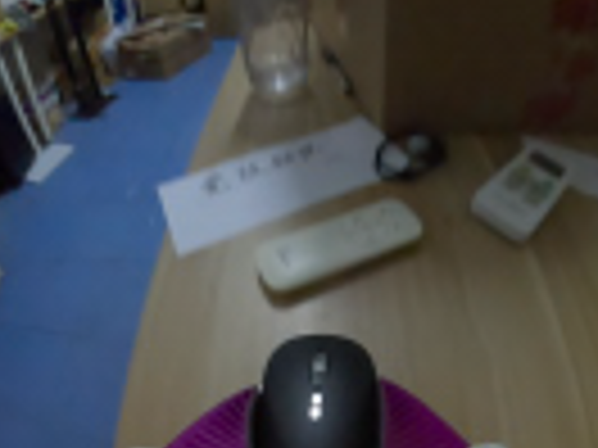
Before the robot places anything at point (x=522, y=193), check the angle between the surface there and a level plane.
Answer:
2°
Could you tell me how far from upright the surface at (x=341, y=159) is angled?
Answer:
89°
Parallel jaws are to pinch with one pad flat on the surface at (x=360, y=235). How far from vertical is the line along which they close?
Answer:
1°
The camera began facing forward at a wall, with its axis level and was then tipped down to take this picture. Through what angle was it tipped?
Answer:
45°
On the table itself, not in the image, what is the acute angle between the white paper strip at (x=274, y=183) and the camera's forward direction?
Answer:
67°
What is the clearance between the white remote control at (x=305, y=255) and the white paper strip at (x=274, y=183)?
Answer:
1.4 inches
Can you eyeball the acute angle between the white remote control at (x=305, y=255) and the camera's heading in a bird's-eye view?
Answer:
71°
